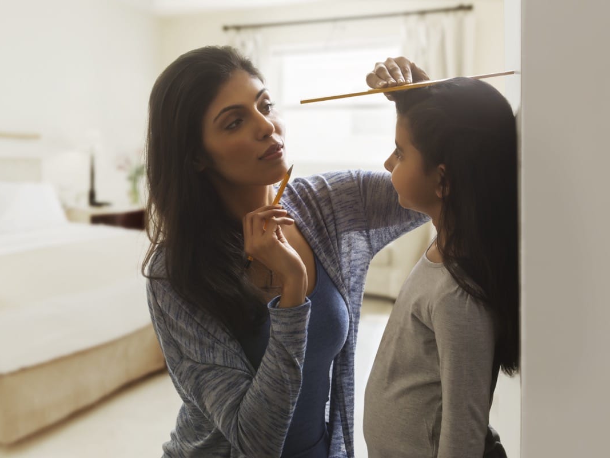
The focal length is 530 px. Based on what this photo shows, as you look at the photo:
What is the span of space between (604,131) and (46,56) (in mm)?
4633

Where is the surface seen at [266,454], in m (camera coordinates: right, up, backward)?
(-0.06, -0.33, -0.77)

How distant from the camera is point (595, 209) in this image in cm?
40

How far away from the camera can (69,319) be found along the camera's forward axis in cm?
211

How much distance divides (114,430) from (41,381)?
14.5 inches

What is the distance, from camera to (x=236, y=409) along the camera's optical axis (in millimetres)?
784

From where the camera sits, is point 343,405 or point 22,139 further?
point 22,139

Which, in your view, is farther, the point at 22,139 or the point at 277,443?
the point at 22,139

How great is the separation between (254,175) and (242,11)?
4746 millimetres

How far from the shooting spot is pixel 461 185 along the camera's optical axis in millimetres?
602

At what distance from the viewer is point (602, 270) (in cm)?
41

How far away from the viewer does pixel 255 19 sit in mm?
5092

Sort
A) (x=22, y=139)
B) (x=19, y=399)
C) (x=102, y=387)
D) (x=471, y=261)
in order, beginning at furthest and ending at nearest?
(x=22, y=139) > (x=102, y=387) > (x=19, y=399) > (x=471, y=261)

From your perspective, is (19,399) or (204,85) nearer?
(204,85)

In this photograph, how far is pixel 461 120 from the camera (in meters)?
0.60

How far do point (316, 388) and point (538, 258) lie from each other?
607 mm

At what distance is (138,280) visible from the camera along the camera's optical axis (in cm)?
245

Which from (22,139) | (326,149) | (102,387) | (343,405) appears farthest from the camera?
(326,149)

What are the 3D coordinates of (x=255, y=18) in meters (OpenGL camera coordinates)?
(-0.48, 2.02, -5.09)

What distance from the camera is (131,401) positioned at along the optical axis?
2453 millimetres

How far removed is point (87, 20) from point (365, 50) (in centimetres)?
243

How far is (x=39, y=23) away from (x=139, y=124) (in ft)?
4.39

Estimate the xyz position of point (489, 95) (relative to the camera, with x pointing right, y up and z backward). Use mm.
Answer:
(204, 148, -587)
